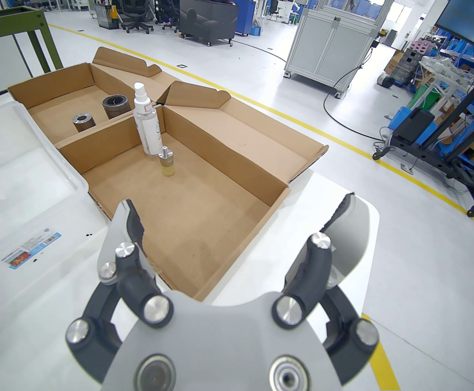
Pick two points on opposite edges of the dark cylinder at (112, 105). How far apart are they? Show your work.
Actual span: about 5.1 cm
Edges: (104, 109), (127, 100)
Span in the image = sqrt((127 - 104)^2 + (109 - 100)^2) = 25 px
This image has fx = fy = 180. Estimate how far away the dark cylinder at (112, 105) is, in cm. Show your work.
Distance from the camera = focal length * actual span / span in the image = 180 * 5.1 / 25 = 36.7 cm
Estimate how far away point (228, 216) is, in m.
0.32
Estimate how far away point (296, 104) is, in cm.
207.4
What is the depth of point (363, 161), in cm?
155.8
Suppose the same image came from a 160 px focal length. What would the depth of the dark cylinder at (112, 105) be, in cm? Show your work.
Distance from the camera = focal length * actual span / span in the image = 160 * 5.1 / 25 = 32.6 cm
